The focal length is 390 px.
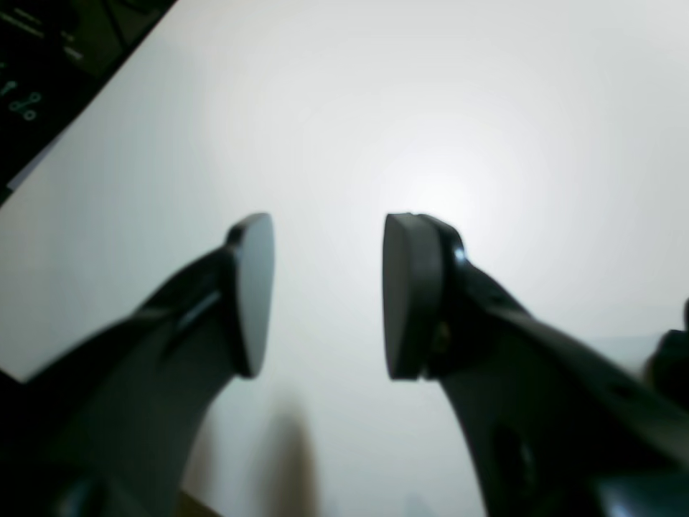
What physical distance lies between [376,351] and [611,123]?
0.217 m

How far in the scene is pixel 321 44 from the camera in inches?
10.76

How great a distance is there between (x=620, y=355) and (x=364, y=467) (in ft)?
0.519

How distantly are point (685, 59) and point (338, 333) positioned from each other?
1.011ft

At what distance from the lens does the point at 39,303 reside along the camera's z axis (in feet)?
0.743

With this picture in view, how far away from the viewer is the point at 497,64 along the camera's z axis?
274mm

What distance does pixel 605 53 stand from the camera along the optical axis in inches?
10.94

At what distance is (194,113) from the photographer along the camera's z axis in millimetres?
255

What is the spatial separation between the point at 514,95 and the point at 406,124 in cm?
7.7

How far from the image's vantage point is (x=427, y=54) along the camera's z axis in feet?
0.900

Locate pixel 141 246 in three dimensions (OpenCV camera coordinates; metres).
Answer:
(-0.124, -0.007, 0.235)

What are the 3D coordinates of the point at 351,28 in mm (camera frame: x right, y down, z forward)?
(5, -164, 279)

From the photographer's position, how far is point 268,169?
0.248m

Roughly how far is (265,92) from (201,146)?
56 millimetres

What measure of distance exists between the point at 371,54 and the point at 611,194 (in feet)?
0.598

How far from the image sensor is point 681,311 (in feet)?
0.763

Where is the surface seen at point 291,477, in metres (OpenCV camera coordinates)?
(-0.028, 0.118, 0.207)

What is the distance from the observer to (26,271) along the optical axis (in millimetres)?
231
